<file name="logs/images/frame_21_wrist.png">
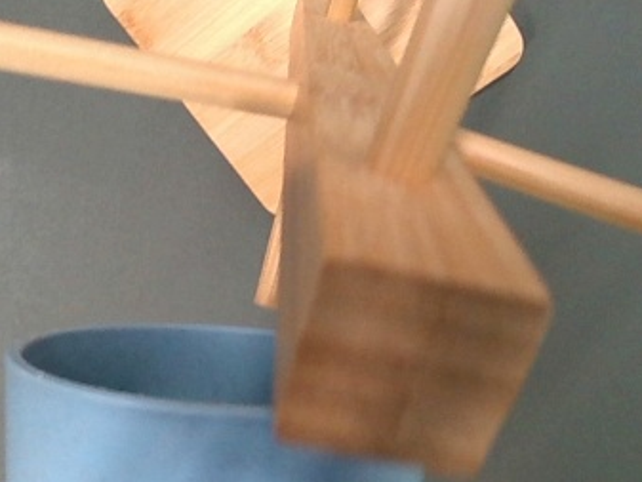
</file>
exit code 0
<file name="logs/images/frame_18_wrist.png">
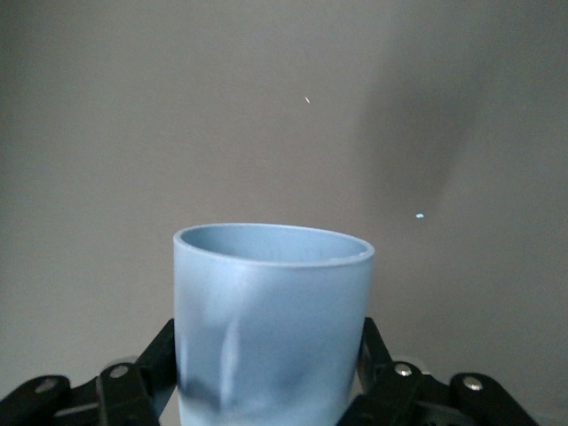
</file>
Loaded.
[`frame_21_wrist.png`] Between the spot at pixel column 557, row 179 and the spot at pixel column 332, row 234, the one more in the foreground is the spot at pixel column 332, row 234.
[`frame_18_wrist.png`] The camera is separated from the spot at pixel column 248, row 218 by 36.7 centimeters.
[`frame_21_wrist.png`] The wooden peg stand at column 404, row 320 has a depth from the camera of 7.9 centimeters.
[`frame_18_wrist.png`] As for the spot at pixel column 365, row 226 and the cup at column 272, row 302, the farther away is the spot at pixel column 365, row 226.
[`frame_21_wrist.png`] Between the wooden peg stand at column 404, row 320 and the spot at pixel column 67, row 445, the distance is 5.6 centimeters.
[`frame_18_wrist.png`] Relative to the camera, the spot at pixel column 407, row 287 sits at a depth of 36.6 centimeters.
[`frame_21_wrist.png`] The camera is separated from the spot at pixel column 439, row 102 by 9.4 centimeters.
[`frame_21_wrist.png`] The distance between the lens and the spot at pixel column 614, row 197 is 17.8 centimeters.
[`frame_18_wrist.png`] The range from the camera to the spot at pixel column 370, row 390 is 9.8 centimeters.
